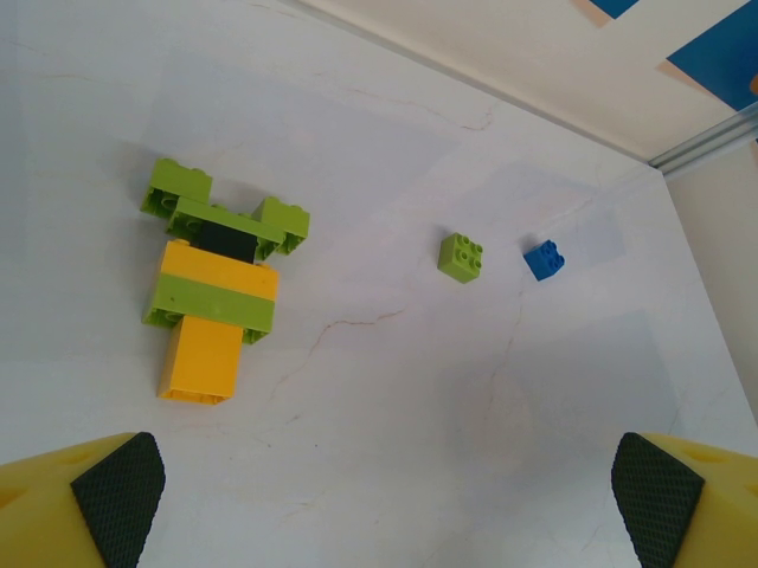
Operator: Estimate how far from the lens the small blue brick @ x=543, y=259 is.
Robot: 467 mm.
Operator: What lateral offset do the fingertips have to make up to be aligned with the small blue brick @ x=543, y=259?
Robot: Right: 160 mm.
